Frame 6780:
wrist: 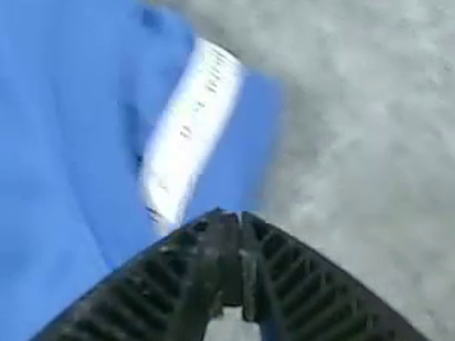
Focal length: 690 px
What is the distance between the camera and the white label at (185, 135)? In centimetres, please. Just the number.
19.3
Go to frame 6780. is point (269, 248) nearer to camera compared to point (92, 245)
Yes
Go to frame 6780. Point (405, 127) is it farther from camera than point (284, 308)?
Yes
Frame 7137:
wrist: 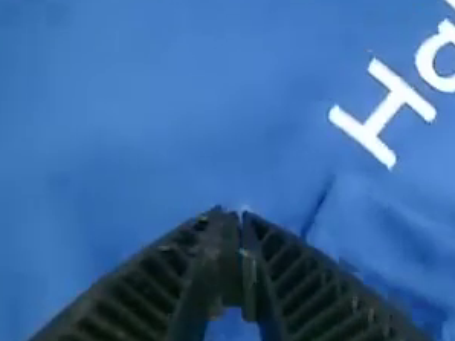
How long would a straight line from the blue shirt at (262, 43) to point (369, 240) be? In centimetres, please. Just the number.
5.6
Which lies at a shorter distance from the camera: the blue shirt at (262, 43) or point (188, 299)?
point (188, 299)
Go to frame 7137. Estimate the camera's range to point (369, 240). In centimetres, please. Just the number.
17.1
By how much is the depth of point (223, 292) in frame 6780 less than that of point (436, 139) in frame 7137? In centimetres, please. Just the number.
4.8
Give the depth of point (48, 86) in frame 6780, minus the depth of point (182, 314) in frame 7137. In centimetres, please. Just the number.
8.7
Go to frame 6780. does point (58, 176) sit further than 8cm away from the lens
Yes
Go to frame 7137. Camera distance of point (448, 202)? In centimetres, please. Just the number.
17.4
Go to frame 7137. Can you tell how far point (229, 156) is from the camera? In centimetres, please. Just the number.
17.1
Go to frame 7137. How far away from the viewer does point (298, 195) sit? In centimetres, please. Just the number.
17.3
